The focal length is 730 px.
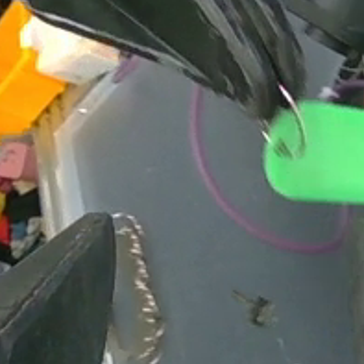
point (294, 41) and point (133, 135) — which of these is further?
point (133, 135)

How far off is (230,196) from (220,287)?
0.085m

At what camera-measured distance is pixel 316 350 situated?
1.875 feet

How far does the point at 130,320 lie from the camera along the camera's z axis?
76.0 centimetres

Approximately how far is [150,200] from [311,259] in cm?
24.3

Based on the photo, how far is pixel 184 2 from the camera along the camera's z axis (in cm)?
15.2

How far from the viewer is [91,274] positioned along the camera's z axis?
133 millimetres

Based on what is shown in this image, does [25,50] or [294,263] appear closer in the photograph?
[294,263]

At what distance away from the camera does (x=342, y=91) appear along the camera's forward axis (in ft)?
1.954

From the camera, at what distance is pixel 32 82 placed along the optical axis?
96.3 cm

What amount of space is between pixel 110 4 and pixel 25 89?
820 millimetres

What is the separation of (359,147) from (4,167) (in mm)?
2562

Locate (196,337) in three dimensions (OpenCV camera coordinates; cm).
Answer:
(1.5, 14.3, 68.5)

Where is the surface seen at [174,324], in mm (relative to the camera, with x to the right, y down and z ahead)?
(-6, 136, 714)

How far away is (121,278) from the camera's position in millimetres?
789

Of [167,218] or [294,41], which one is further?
[167,218]

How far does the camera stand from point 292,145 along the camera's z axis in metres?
0.152

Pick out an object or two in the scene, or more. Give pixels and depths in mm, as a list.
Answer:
- green plastic tag (342, 156): 154 mm
